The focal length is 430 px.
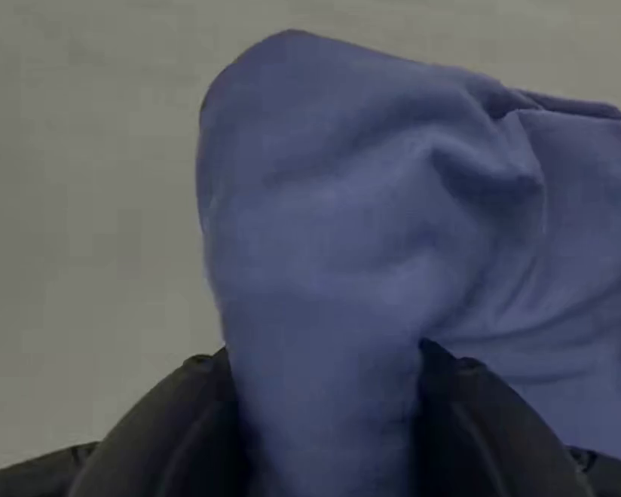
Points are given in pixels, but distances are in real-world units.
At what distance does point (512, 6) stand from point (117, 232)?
0.248m

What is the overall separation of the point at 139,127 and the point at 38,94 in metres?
0.079

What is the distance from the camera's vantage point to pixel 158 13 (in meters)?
0.210

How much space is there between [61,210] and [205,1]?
0.460ft

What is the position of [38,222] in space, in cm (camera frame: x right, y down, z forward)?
(-14.8, -0.8, 20.5)

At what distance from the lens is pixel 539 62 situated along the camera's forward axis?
19.1cm

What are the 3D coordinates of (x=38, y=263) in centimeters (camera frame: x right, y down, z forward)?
(-14.7, 1.4, 20.5)

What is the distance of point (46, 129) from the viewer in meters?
0.209

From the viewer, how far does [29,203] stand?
20.6 cm

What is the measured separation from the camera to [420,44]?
0.196m

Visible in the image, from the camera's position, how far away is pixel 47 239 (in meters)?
0.204

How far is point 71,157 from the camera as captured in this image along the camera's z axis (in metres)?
0.207

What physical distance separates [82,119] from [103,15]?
2.74 inches

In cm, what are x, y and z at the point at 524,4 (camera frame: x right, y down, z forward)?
(12.3, -13.5, 19.6)

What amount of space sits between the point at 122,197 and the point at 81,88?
73 millimetres

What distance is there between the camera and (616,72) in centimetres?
18.7

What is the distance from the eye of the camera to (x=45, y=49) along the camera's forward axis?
0.708ft
